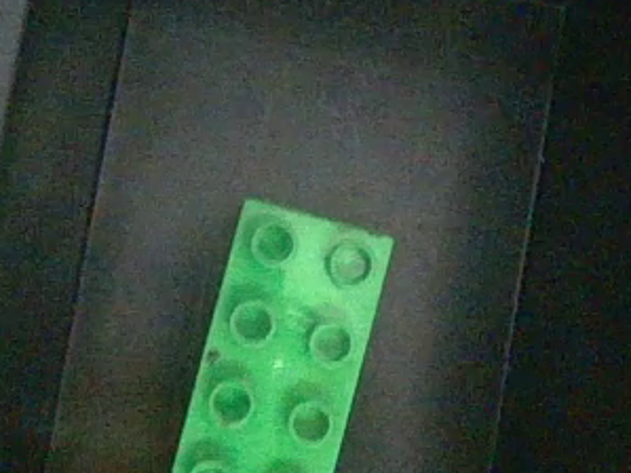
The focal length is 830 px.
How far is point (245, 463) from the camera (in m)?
0.164
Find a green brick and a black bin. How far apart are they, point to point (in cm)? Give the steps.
Green brick: at (302, 279), depth ≈ 16.5 cm
Black bin: at (482, 7), depth ≈ 19.0 cm
Offset across the image ≈ 7.5 cm
Depth offset = 19.0 − 16.5 = 2.5 cm
Straight-line distance = √(offset across the image² + depth offset²) = √(7.5² + 2.5²) = 7.9 cm
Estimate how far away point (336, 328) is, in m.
0.166
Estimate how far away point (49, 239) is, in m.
0.150
